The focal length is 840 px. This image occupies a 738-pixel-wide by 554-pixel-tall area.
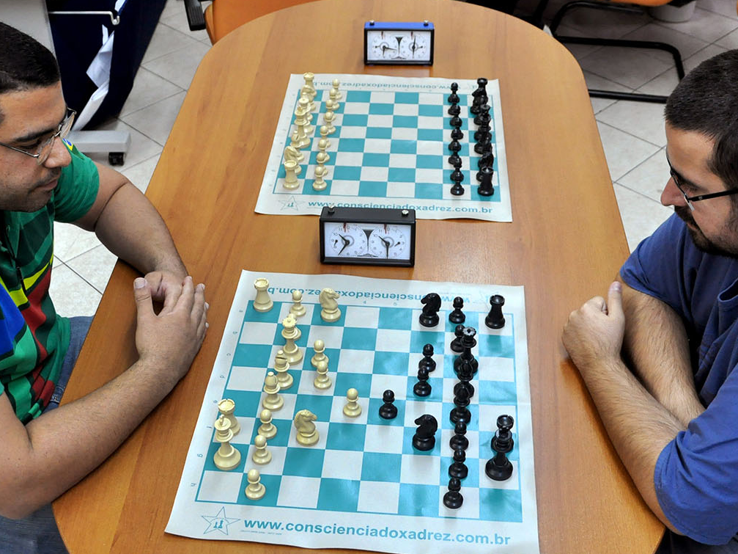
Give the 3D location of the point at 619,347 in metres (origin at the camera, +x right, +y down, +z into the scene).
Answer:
(0.41, 0.12, 1.39)

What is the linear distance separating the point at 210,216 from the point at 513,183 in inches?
25.6

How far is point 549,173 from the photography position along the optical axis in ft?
6.07

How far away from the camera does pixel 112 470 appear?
1247mm

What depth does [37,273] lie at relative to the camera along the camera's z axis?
5.24 ft

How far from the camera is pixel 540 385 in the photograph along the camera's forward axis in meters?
1.38

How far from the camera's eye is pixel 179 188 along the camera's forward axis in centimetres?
180

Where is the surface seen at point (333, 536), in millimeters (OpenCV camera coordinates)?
(-48, 353, 1149)

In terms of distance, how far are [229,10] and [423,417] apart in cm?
220

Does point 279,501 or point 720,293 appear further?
point 720,293

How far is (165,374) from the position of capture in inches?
52.7

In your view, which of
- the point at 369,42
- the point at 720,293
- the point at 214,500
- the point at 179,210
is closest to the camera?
the point at 214,500

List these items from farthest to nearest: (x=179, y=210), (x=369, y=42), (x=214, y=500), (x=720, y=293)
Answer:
(x=369, y=42) > (x=179, y=210) > (x=720, y=293) > (x=214, y=500)

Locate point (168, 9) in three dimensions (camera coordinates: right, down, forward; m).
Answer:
(-1.08, -1.44, 4.53)

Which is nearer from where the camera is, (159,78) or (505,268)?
(505,268)

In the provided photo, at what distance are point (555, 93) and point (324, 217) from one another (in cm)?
88

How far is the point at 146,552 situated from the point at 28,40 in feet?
2.66

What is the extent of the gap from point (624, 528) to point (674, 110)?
634mm

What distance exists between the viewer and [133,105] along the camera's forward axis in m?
3.71

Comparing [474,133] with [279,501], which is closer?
[279,501]

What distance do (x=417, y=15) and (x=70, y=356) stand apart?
1440mm

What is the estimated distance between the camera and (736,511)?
117cm

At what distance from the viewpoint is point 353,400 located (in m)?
1.30
